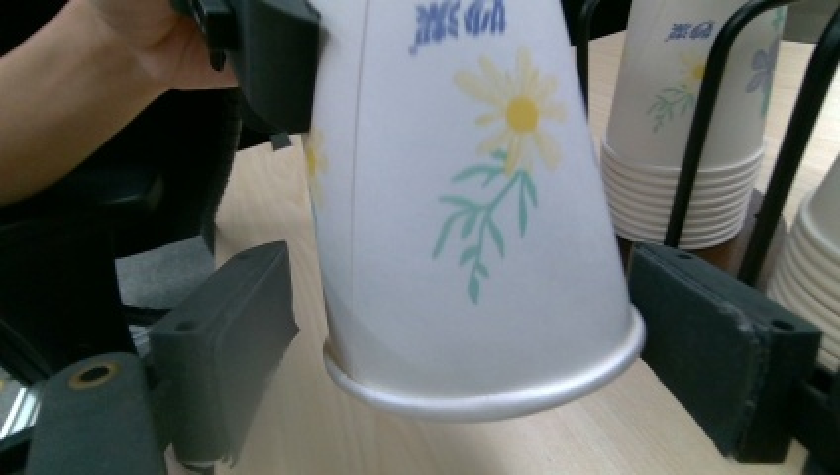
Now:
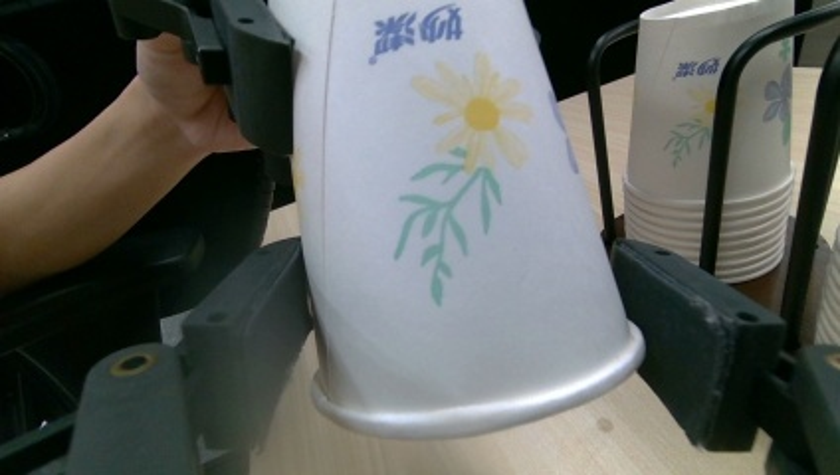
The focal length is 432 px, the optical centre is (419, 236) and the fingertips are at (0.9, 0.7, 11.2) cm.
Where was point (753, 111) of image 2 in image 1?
[739, 80]
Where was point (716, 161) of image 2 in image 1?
[696, 129]
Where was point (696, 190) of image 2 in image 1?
[673, 158]
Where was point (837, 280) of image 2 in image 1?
[792, 252]
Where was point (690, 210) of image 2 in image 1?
[665, 177]
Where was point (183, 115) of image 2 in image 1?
[141, 46]
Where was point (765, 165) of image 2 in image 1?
[741, 136]
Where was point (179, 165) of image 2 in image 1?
[134, 100]
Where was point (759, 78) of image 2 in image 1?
[750, 45]
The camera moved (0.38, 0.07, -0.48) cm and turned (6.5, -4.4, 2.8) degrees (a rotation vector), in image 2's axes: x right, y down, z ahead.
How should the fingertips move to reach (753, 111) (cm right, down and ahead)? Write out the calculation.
Same point in image 1: (739, 80)
Lens distortion: small
Corrected for the turn = (739, 80) rotated by (-6.5, 4.4, -2.8) degrees = (773, 109)
Parallax in x = 773 - 753 = 20 px
Pixels from centre = 773 - 419 = 354 px
Depth = (focal length × move right - pixels from centre × move ahead) / parallax = (432 × 0.38 - 354 × (-0.48)) / 20 = (164.16 - (-169.92)) / 20 = 334.08 / 20 = 16.7 cm
Right of the camera ≈ 13.1 cm
Down from the camera ≈ -4.9 cm
Offset = (right, down, depth) - fingertips = (13.1, -4.9, 16.7) - (0.9, 0.7, 11.2) = (12.2, -5.6, 5.5) cm
Would the fingertips close on that exact spot? no
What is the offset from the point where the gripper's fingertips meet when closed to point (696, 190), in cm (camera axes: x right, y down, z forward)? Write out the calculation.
Same point in image 1: (673, 158)
Lens distortion: small
Corrected for the turn = (673, 158) rotated by (-6.5, 4.4, -2.8) degrees = (712, 192)
Parallax in x = 712 - 696 = 16 px
Pixels from centre = 712 - 419 = 293 px
Depth = (focal length × move right - pixels from centre × move ahead) / parallax = (432 × 0.38 - 293 × (-0.48)) / 16 = (164.16 - (-140.64)) / 16 = 304.8 / 16 = 19.1 cm
Right of the camera ≈ 12.4 cm
Down from the camera ≈ -2.0 cm
Offset = (right, down, depth) - fingertips = (12.4, -2.0, 19.1) - (0.9, 0.7, 11.2) = (11.5, -2.7, 7.9) cm
Would the fingertips close on that exact spot? no
